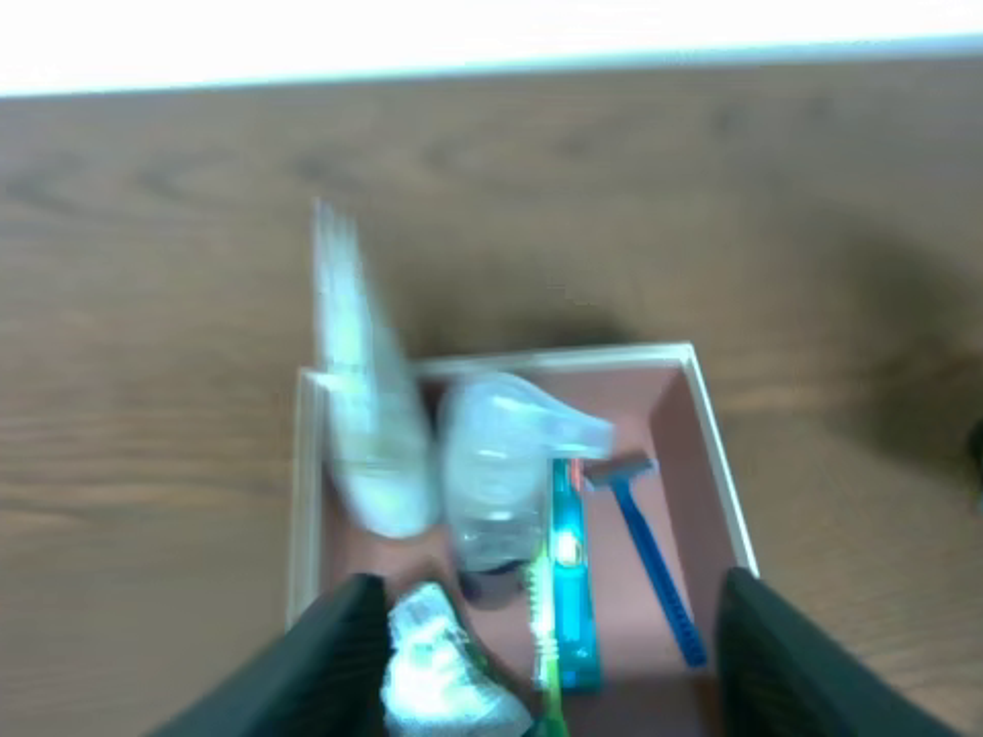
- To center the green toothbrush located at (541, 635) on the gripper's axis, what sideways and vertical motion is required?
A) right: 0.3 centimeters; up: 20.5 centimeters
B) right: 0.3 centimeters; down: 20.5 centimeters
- B
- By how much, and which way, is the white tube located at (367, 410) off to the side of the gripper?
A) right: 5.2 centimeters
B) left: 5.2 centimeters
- B
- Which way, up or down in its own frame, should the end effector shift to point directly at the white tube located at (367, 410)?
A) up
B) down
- B
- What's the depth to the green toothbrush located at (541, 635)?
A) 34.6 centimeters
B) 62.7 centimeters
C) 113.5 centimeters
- A
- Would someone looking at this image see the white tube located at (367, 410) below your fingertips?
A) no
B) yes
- A
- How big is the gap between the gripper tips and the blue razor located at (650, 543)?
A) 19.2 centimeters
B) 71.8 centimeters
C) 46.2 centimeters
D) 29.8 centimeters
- D
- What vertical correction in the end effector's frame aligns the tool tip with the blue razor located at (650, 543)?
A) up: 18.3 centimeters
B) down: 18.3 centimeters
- B
